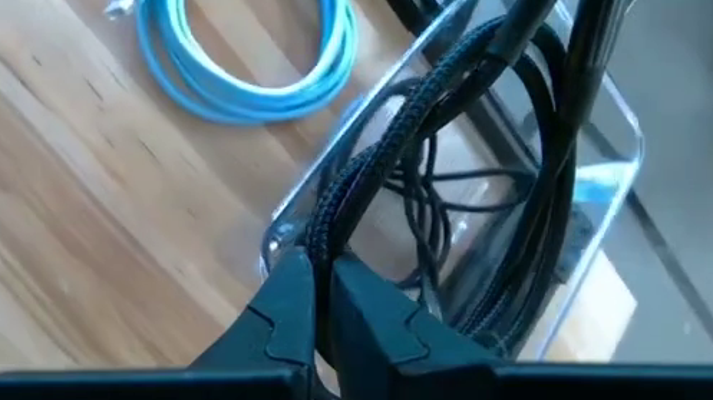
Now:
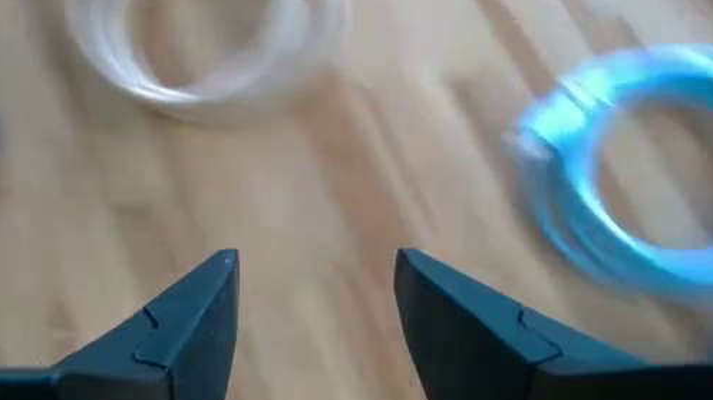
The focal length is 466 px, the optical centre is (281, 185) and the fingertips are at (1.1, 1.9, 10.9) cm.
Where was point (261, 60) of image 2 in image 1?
out of view
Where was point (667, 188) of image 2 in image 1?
[259, 30]
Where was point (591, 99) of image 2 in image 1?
out of view
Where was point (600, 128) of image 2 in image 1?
out of view
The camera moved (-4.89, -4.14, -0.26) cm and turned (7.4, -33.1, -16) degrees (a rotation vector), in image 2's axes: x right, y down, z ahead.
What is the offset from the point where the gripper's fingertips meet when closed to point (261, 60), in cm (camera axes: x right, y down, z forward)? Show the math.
Same point in image 1: out of view, so can't triangulate
Depth by eye ≈ 27.3 cm
Right of the camera = (x - centre x) · depth / focal length = (261 - 281) · 27.3 / 466 = -1.2 cm
Down from the camera = (y - centre y) · depth / focal length = (60 - 185) · 27.3 / 466 = -7.3 cm
Offset = (right, down, depth) - fingertips = (-1.2, -7.3, 27.3) - (1.1, 1.9, 10.9) = (-2.3, -9.2, 16.4) cm
Between the fingers? no
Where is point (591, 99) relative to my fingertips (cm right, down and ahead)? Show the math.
Same point in image 1: out of view, so can't triangulate
Depth by eye ≈ 25.7 cm
Right of the camera ≈ 17.3 cm
Down from the camera ≈ -4.8 cm
Offset = (right, down, depth) - fingertips = (17.3, -4.8, 25.7) - (1.1, 1.9, 10.9) = (16.2, -6.7, 14.8) cm
Between the fingers? no
